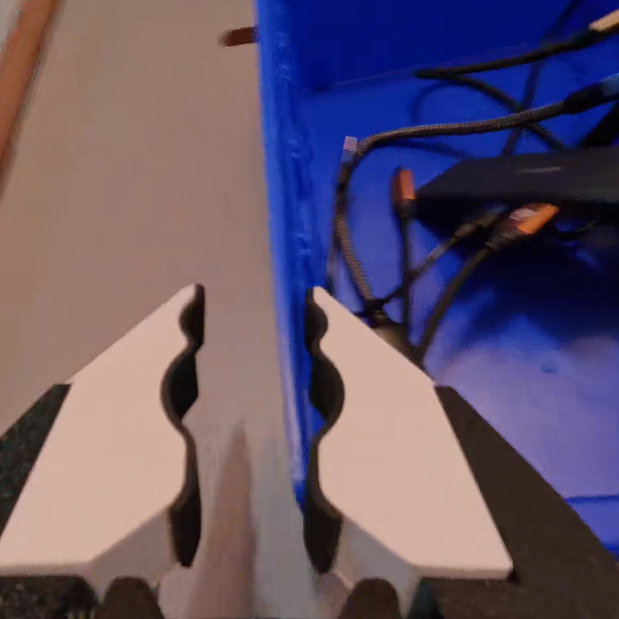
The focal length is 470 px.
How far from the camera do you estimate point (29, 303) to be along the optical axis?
0.872ft

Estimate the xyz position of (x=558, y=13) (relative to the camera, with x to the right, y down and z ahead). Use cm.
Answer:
(13.7, -16.7, 29.8)

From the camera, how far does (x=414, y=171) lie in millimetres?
281

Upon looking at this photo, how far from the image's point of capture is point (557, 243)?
24.9cm

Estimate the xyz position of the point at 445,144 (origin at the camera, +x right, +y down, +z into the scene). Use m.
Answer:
(0.074, -0.094, 0.288)

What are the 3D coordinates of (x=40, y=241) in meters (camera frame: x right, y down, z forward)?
(-0.176, -0.044, 0.288)

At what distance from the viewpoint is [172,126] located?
0.323 meters

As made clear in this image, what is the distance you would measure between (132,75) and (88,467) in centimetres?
36.4

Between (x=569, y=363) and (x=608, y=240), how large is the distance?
0.226ft

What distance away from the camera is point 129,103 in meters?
0.340

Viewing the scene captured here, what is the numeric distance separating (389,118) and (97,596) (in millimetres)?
298

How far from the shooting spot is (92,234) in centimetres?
28.6

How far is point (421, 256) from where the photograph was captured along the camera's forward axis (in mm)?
254

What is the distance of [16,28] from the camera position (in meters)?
0.362

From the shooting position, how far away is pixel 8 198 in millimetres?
309
